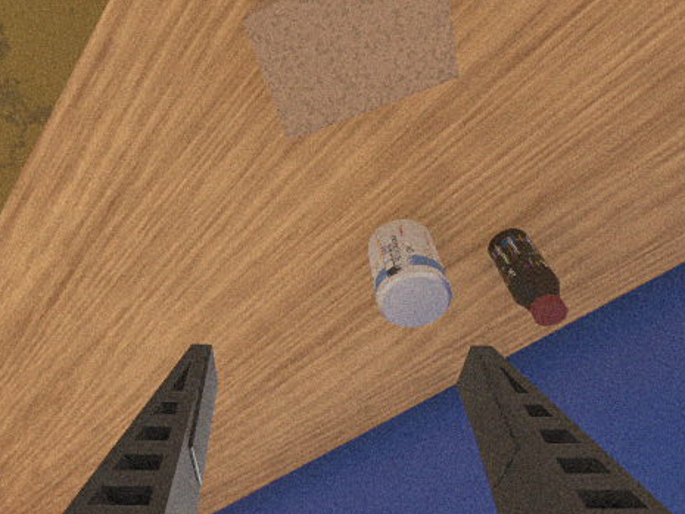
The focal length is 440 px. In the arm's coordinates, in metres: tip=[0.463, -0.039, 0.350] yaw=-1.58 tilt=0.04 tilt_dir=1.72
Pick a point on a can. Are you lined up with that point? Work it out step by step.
Can: at (407, 274)
Going straight down, the gripper lands at: (321, 94)
Error right in the picture ≈ 0.089 m
Error up in the picture ≈ -0.152 m
Picture right, in the arm's axes = (cos(yaw), sin(yaw)) = (cos(-1.58), sin(-1.58)) = (-0.009, -1.000)
Picture up, in the arm's axes = (-sin(yaw), cos(yaw)) = (1.000, -0.009)
Move = error right × picture right + error up × picture up = 0.089 × (-0.009, -1.000) + (-0.152) × (1.000, -0.009) = (-0.153, -0.088) m
New position = tip + move = (0.463, -0.039) + (-0.153, -0.088) = (0.310, -0.127) m
Length of the move = √((-0.153)² + (-0.088)²) = 0.177 m
Lined up (within 0.02 m)? 0.177 ≥ 0.02, so no
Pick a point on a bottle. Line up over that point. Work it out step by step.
Bottle: at (528, 276)
Going straight down, the gripper lands at: (321, 94)
Error right in the picture ≈ 0.217 m
Error up in the picture ≈ -0.165 m
Picture right, in the arm's axes = (cos(yaw), sin(yaw)) = (cos(-1.58), sin(-1.58)) = (-0.009, -1.000)
Picture up, in the arm's axes = (-sin(yaw), cos(yaw)) = (1.000, -0.009)
Move = error right × picture right + error up × picture up = 0.217 × (-0.009, -1.000) + (-0.165) × (1.000, -0.009) = (-0.167, -0.216) m
New position = tip + move = (0.463, -0.039) + (-0.167, -0.216) = (0.296, -0.255) m
Length of the move = √((-0.167)² + (-0.216)²) = 0.273 m
Lined up before the move (within 0.02 m)? 0.273 ≥ 0.02, so no
